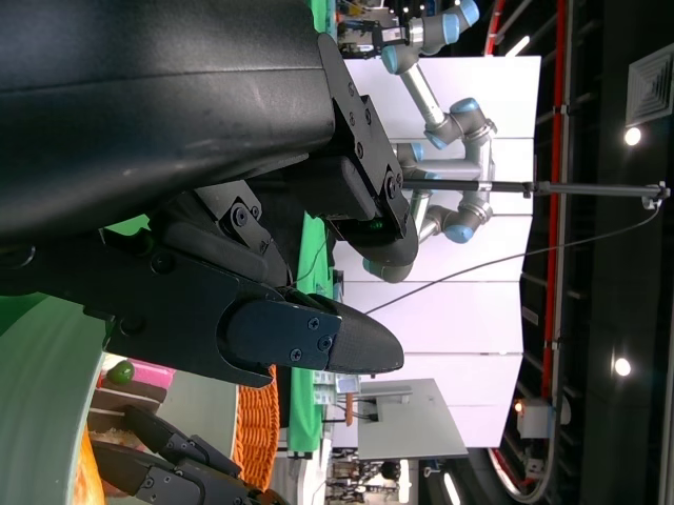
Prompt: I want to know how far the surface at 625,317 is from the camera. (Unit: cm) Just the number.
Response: 365.9

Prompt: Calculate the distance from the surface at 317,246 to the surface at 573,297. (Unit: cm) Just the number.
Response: 442.9

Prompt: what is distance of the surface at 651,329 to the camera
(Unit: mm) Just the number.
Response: 3360

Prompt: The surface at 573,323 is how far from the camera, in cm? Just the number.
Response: 466.2

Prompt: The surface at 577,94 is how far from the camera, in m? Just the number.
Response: 4.345

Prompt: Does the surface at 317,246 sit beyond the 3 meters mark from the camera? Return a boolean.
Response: false

